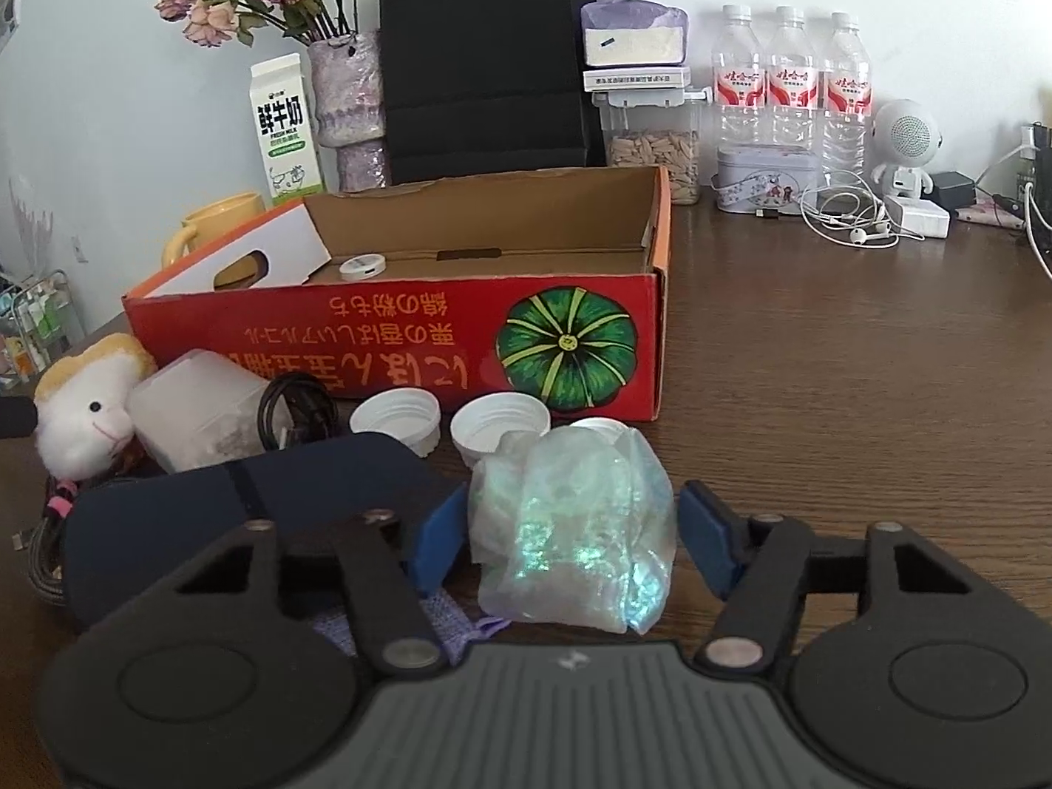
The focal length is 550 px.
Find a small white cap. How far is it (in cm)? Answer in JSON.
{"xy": [361, 266], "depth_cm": 43.2}
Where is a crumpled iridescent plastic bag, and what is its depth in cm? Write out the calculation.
Pixel: (574, 523)
Edges: (469, 526), (676, 526)
Size in the image = 676 − 469 = 207 px
Real size ≈ 4.9 cm
Depth = focal length × real size / size in the image = 550 × 4.9 / 207 = 13.0 cm
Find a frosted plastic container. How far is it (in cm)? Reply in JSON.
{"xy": [197, 412], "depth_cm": 20.3}
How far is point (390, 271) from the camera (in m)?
0.440
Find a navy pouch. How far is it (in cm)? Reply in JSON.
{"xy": [227, 509], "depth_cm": 14.0}
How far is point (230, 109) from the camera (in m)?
0.770
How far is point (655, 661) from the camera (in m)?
0.054
